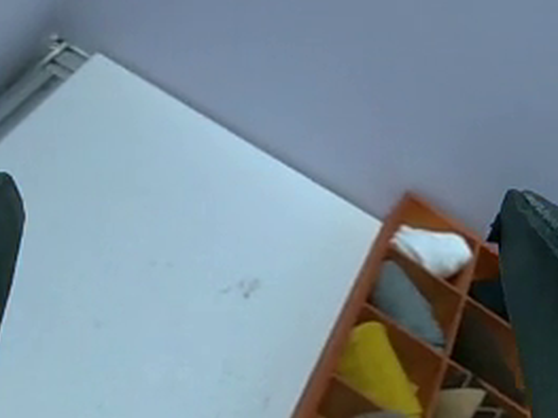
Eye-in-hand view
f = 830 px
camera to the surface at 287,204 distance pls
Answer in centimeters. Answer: Approx. 82.2 centimeters
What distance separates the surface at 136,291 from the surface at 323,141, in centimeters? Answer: Approx. 26.1 centimeters
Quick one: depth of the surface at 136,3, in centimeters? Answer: Approx. 80.4 centimeters
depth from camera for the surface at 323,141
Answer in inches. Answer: Approx. 32.9 inches
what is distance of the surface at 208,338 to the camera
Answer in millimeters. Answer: Approx. 679 millimeters
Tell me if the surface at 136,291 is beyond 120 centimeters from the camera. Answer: No
